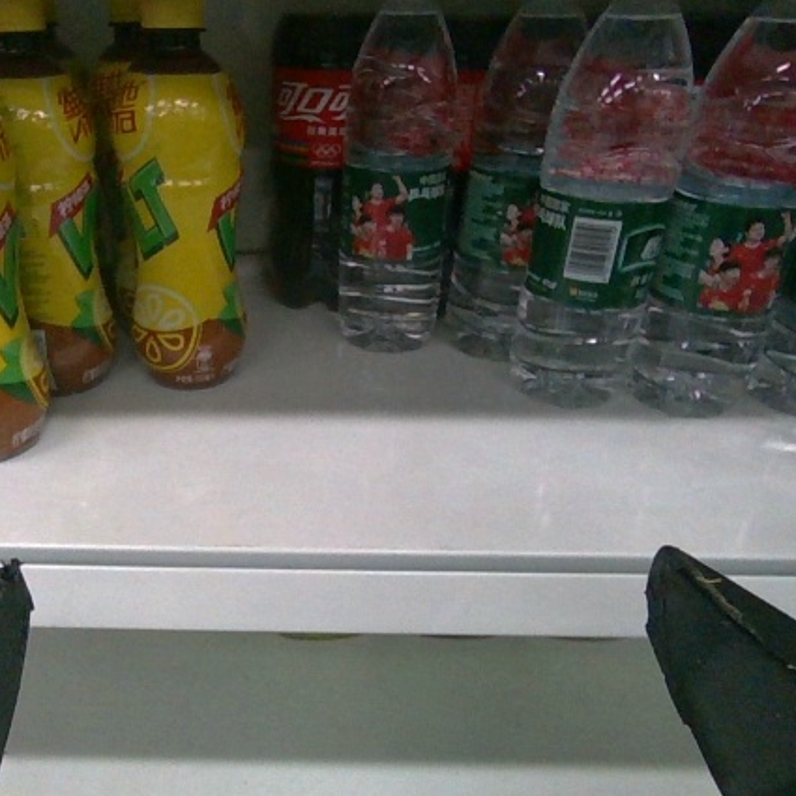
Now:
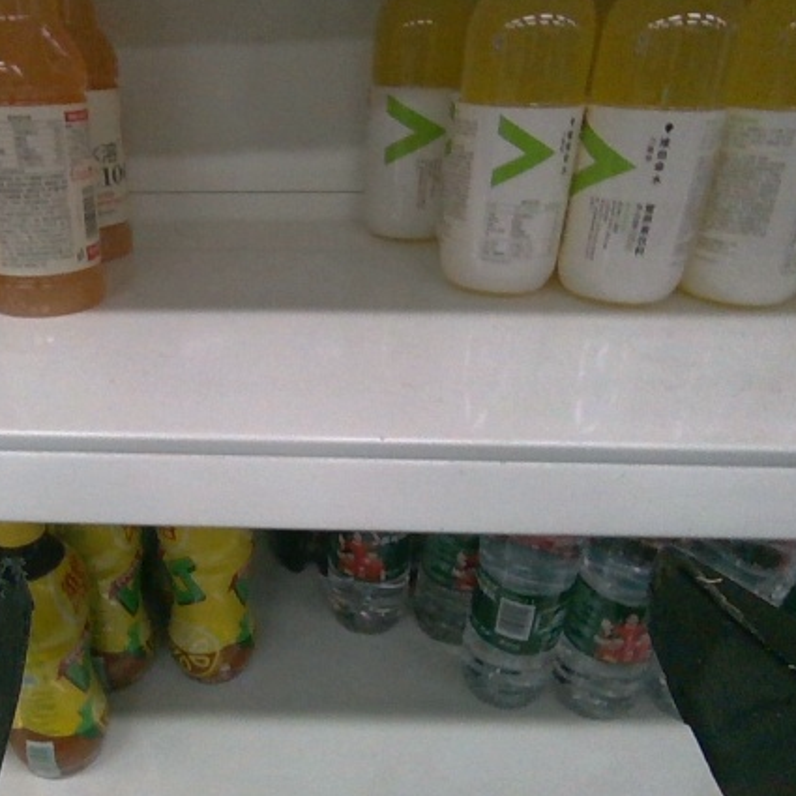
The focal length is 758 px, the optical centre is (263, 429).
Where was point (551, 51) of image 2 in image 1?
out of view
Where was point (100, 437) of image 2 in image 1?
out of view
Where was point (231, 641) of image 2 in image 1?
[213, 315]
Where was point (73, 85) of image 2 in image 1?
out of view
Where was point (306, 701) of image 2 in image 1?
[312, 404]
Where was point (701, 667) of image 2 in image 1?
on the gripper
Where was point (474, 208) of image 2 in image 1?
out of view
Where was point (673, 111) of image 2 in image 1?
out of view
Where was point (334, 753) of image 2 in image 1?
[350, 446]
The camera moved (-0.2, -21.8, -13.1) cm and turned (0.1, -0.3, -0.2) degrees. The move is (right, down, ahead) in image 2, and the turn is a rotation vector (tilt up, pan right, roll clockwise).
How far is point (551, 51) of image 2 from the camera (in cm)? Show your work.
Match in image 1: out of view, so can't triangulate
Depth by eye ≈ 37.2 cm
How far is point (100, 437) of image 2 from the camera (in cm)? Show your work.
Match in image 1: out of view, so can't triangulate
Depth by eye ≈ 29.7 cm
